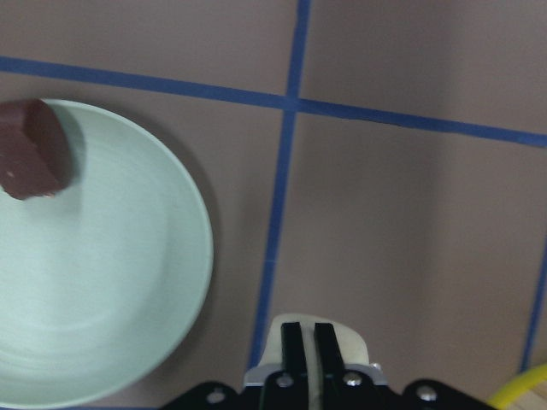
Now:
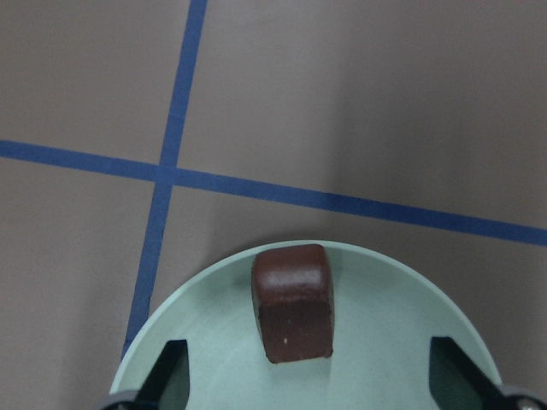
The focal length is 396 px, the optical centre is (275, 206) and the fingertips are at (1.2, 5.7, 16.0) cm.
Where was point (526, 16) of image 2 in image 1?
out of view
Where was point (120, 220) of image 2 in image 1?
out of view
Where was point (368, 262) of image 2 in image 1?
[98, 118]
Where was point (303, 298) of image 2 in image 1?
[5, 133]
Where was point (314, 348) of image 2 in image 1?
[44, 184]
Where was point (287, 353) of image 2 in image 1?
[20, 187]
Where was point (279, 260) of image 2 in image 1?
out of view
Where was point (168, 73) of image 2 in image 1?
out of view
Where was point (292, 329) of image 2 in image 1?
[10, 163]
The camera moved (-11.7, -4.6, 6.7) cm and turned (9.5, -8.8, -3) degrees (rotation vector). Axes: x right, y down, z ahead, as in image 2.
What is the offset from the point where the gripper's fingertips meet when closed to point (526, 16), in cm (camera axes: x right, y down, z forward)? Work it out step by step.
Match in image 1: out of view, so can't triangulate
Depth by eye ≈ 23.8 cm
Right of the camera = (x - centre x) · depth / focal length = (526 - 275) · 23.8 / 396 = 15.1 cm
Down from the camera = (y - centre y) · depth / focal length = (16 - 206) · 23.8 / 396 = -11.4 cm
From the fingertips = (right, down, depth) - fingertips = (15.1, -11.4, 23.8) - (1.2, 5.7, 16.0) = (13.9, -17.1, 7.8) cm
Between the fingers? no
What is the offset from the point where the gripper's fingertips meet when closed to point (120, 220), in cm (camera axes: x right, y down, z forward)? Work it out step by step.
Match in image 1: out of view, so can't triangulate
Depth by eye ≈ 21.8 cm
Right of the camera = (x - centre x) · depth / focal length = (120 - 275) · 21.8 / 396 = -8.5 cm
Down from the camera = (y - centre y) · depth / focal length = (220 - 206) · 21.8 / 396 = 0.8 cm
From the fingertips = (right, down, depth) - fingertips = (-8.5, 0.8, 21.8) - (1.2, 5.7, 16.0) = (-9.7, -4.9, 5.8) cm
Between the fingers? no
